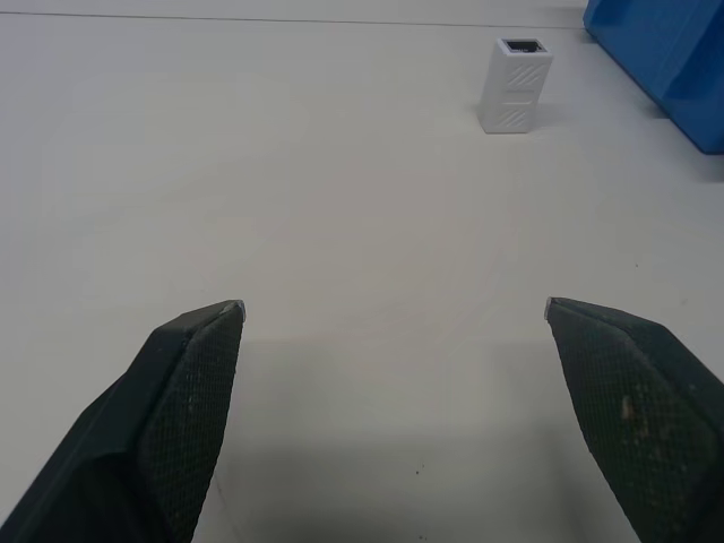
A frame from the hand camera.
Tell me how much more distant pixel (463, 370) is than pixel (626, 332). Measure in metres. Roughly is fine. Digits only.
0.04

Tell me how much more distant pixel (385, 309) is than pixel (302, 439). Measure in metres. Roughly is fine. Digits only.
0.03

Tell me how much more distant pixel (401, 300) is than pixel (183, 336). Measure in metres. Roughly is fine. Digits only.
0.06

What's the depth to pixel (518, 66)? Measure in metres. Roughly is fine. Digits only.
0.18

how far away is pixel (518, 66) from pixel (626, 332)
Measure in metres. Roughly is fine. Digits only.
0.14

